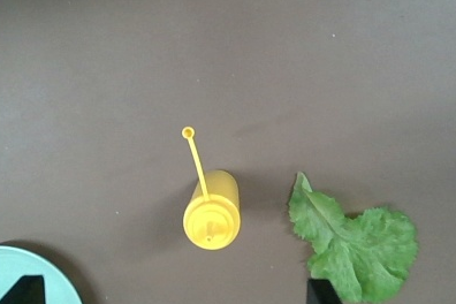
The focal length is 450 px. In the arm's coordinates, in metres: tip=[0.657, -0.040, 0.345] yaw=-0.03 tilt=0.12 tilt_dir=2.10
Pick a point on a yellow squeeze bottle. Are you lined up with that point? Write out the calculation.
Yellow squeeze bottle: at (212, 211)
Spot straight below the gripper: (211, 193)
Gap right in the picture ≈ 0.002 m
Gap up in the picture ≈ -0.012 m
Picture right, in the arm's axes = (cos(yaw), sin(yaw)) = (cos(-0.03), sin(-0.03)) = (1.000, -0.030)
Picture up, in the arm's axes = (-sin(yaw), cos(yaw)) = (0.030, 1.000)
Move = gap right × picture right + gap up × picture up = 0.002 × (1.000, -0.030) + (-0.012) × (0.030, 1.000) = (0.002, -0.012) m
Goal = tip + move = (0.657, -0.040) + (0.002, -0.012) = (0.659, -0.052) m
Length of the move = √(0.002² + (-0.012)²) = 0.012 m
Lined up (within 0.02 m)? 0.012 < 0.02, so yes
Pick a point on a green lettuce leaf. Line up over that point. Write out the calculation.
Green lettuce leaf: at (365, 253)
Spot straight below the gripper: (211, 193)
Gap right in the picture ≈ 0.165 m
Gap up in the picture ≈ -0.090 m
Picture right, in the arm's axes = (cos(yaw), sin(yaw)) = (cos(-0.03), sin(-0.03)) = (1.000, -0.030)
Picture up, in the arm's axes = (-sin(yaw), cos(yaw)) = (0.030, 1.000)
Move = gap right × picture right + gap up × picture up = 0.165 × (1.000, -0.030) + (-0.090) × (0.030, 1.000) = (0.162, -0.095) m
Goal = tip + move = (0.657, -0.040) + (0.162, -0.095) = (0.819, -0.135) m
Length of the move = √(0.162² + (-0.095)²) = 0.188 m
Lined up before moving (within 0.02 m)? 0.188 ≥ 0.02, so no
